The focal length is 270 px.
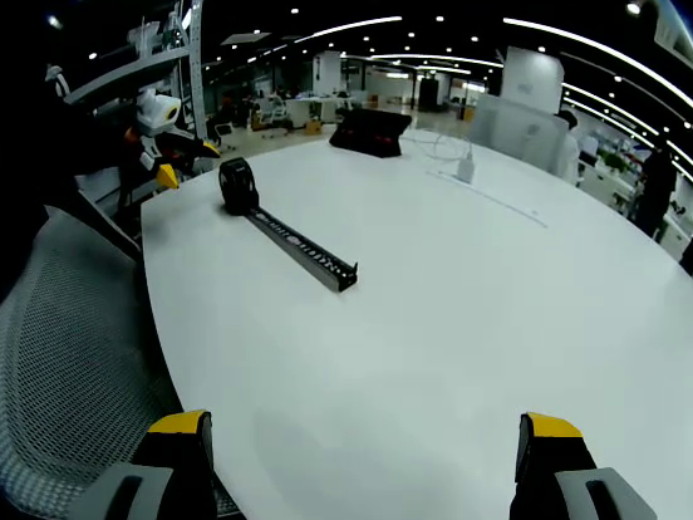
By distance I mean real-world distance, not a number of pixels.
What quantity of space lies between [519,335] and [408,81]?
20.782 feet

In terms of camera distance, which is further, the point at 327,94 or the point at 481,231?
the point at 327,94

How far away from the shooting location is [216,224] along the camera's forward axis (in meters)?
0.385

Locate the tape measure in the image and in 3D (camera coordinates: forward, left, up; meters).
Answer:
[239, 187], at (0.390, 0.171, 0.117)

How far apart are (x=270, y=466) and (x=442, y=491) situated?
0.116 m

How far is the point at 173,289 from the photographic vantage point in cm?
27.0

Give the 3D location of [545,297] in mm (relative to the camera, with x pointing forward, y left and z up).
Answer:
(251, -237, -39)

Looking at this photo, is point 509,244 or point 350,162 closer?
point 509,244

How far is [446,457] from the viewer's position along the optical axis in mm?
134

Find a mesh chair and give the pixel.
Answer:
(63, 381)

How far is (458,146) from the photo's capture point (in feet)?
2.641

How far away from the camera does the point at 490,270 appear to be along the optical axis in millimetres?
289

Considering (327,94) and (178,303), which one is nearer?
(178,303)

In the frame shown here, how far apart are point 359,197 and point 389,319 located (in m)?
0.253

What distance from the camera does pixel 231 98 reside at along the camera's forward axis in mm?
4162

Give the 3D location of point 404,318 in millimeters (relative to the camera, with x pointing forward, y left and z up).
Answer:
(234, -53, -53)

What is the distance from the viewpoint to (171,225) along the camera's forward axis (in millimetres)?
400

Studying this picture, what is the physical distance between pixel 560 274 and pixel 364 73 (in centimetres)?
619.7

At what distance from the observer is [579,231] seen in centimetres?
39.3
